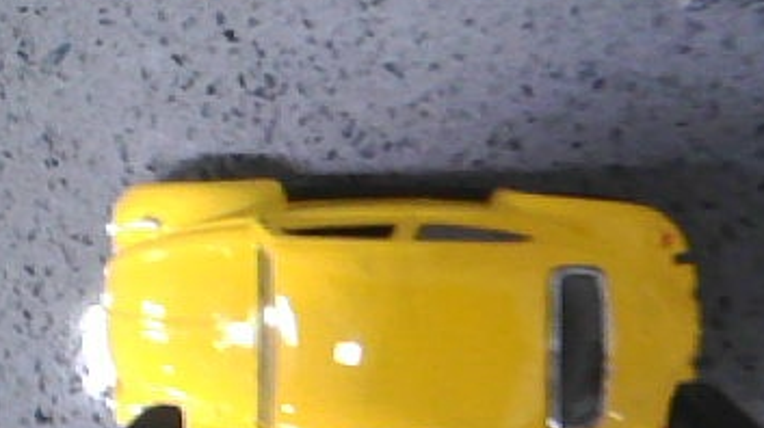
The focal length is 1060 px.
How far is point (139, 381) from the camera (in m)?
0.184
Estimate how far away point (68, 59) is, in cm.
20.9
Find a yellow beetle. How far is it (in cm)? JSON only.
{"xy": [518, 327], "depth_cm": 16.3}
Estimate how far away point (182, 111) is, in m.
0.206
